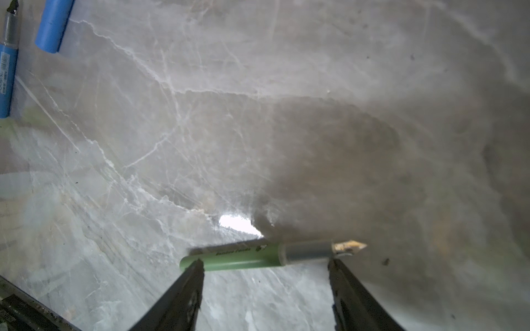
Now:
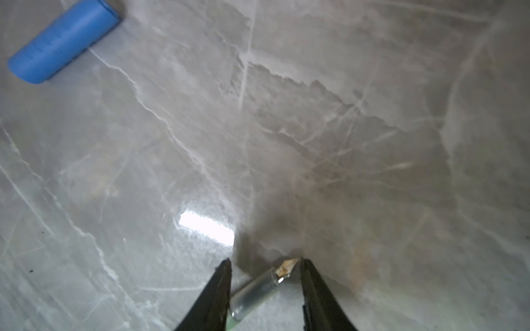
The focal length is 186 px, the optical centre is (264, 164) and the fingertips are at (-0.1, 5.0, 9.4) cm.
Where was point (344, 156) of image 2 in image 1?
out of view
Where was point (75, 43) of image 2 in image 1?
[59, 15]
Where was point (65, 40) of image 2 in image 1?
[53, 13]
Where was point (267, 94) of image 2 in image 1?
out of view
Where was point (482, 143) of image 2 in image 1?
out of view
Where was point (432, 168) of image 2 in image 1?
out of view
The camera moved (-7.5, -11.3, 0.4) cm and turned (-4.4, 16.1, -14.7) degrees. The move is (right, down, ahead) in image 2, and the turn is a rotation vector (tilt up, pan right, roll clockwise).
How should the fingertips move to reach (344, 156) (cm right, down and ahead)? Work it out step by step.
In image 1: out of view, so can't triangulate
Depth by eye ≈ 9.0 cm
Right of the camera = (x − centre x) × depth / focal length = (344 − 264) × 9.0 / 186 = 3.9 cm
Down from the camera = (y − centre y) × depth / focal length = (156 − 164) × 9.0 / 186 = -0.4 cm
From the fingertips = (right, down, depth) − fingertips = (3.9, -0.4, 9.0) − (-0.1, 5.0, 9.4) = (4.0, -5.4, -0.4) cm
Between the fingers? no
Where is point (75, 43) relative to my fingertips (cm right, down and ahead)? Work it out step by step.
In image 1: (59, 15)
Lens distortion: small
Corrected for the turn = (59, 15) rotated by (4.4, -16.1, 14.7) degrees = (-63, -184)
Shift in y = -184 − 43 = -227 px
Pixels from centre = -184 − 164 = -348 px
Depth = (focal length × move down − pixels from centre × move ahead) / shift = (186 × (-11.3) − (-348) × 0.4) / (-227) = (-2101.8 − (-139.2)) / (-227) = -1962.6 / (-227) = 8.6 cm
Right of the camera ≈ -8.8 cm
Down from the camera ≈ -5.2 cm
From the fingertips = (right, down, depth) − fingertips = (-8.8, -5.2, 8.6) − (-0.1, 5.0, 9.4) = (-8.7, -10.2, -0.8) cm
Between the fingers? no
